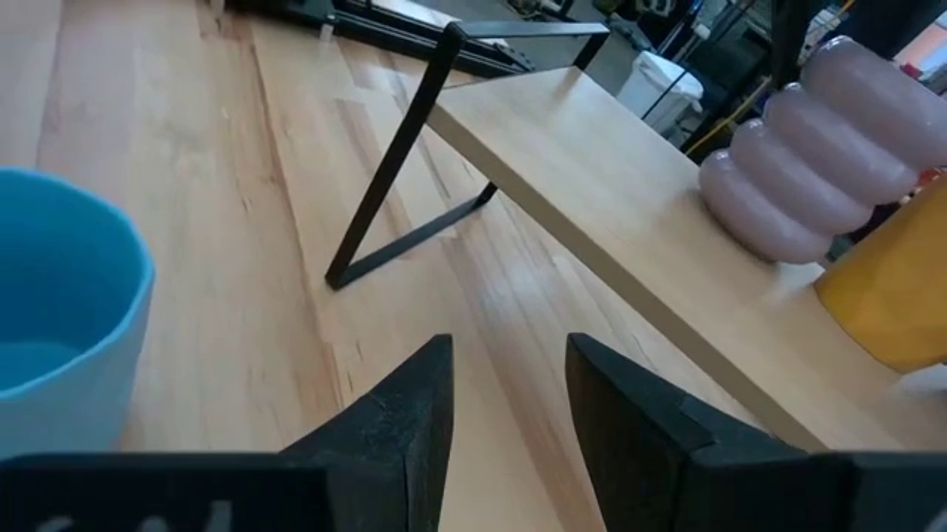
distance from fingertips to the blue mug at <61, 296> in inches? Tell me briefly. Close to 7.8 inches.
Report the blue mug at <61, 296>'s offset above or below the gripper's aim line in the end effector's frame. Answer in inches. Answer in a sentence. You'd move 0.9 inches down.
